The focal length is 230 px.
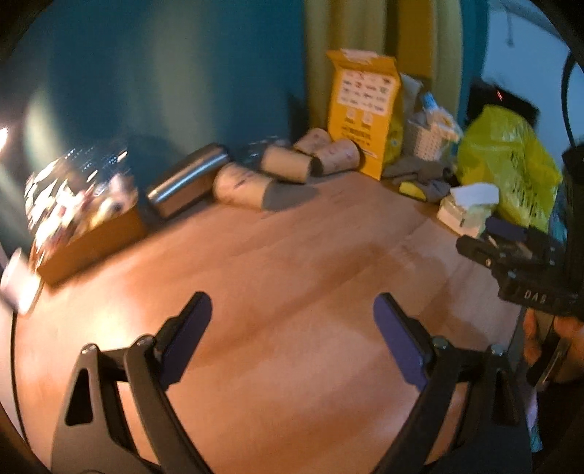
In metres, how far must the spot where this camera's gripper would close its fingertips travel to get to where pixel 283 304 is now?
0.128

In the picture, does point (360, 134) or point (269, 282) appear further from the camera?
point (360, 134)

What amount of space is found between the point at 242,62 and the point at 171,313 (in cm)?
44.5

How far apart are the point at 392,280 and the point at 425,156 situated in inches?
12.59

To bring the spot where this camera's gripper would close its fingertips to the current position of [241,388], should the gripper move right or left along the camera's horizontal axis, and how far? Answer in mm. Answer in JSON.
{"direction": "left", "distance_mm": 47}

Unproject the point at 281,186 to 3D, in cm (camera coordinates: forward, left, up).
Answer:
(42.3, 1.6, 9.9)

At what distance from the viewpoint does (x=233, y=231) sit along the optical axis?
1.109ft

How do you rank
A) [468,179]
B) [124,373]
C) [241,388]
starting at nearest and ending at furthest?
[124,373]
[241,388]
[468,179]

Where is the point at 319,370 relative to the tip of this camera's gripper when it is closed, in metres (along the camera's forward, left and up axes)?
(0.064, -0.029, -0.098)

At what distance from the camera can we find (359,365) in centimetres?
19.6

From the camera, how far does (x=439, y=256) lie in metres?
0.292

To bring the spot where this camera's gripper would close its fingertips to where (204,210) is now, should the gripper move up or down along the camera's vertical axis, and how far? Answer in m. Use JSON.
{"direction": "up", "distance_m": 0.082}

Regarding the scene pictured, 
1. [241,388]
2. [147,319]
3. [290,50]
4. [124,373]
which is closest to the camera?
[124,373]

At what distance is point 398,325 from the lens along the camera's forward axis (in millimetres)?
85

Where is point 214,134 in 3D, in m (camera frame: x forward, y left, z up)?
(0.404, 0.154, 0.209)

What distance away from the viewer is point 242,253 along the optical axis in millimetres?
306

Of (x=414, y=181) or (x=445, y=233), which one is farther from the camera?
(x=414, y=181)

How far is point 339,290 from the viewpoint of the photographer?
26.3cm

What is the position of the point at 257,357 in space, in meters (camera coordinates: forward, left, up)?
(0.204, 0.034, -0.123)

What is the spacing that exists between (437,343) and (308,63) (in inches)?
22.38

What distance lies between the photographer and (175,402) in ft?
0.518

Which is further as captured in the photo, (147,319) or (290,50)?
(290,50)

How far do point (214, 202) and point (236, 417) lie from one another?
1.124ft

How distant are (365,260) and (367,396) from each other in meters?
0.180

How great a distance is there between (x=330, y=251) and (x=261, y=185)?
5.65 inches

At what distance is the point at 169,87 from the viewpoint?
295mm

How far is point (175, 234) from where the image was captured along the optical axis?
331mm
